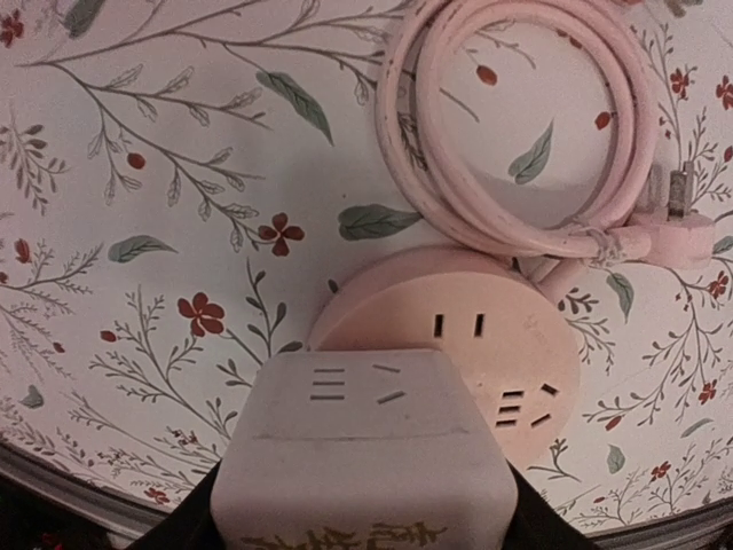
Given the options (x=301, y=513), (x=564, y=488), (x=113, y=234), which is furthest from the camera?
(x=564, y=488)

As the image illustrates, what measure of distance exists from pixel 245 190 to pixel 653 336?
0.624ft

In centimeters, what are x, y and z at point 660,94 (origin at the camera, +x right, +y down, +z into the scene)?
(12.2, -7.2, 11.7)

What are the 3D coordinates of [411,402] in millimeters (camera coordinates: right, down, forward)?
(11, 29, 81)

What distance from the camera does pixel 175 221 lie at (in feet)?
0.43

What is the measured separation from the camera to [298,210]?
0.13m

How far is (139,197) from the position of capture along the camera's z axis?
12.8cm

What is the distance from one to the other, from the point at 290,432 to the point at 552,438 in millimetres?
109

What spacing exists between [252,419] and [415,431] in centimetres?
3.3

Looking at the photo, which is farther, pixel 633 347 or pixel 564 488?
pixel 564 488

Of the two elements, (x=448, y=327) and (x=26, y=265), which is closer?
(x=448, y=327)

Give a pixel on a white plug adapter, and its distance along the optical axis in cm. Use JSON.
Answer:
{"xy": [364, 458], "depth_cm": 6.4}

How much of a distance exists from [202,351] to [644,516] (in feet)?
1.04

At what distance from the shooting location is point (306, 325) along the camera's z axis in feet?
0.47

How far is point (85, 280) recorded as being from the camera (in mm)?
138

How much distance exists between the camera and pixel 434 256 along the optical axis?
0.12m

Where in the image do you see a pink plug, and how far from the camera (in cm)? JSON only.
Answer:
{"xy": [676, 236], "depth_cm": 10.4}

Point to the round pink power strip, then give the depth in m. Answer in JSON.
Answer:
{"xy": [481, 345], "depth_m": 0.114}

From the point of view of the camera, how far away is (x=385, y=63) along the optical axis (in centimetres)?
11.7

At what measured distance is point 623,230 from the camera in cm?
11.3
